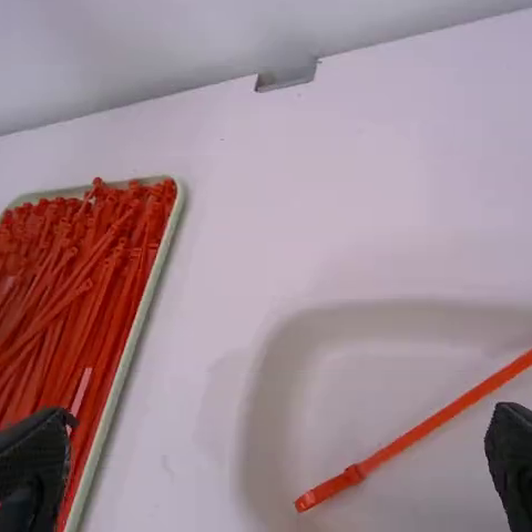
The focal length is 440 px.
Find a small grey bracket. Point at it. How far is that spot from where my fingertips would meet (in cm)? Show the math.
Where the fingertips would meet: at (281, 430), depth ~ 9.5 cm
Small grey bracket: at (280, 78), depth ~ 44.4 cm
Forward = object depth - fingertip depth = 44.4 - 9.5 = 34.9 cm
Right of the fingertips ~ 0.2 cm
Down from the fingertips ~ -23.2 cm
Distance = sqrt(forward**2 + right**2 + down**2) = sqrt(34.9**2 + 0.2**2 + (-23.2)**2) = 41.9 cm
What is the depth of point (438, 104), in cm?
33.9
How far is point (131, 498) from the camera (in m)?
0.288
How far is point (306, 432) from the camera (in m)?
0.260
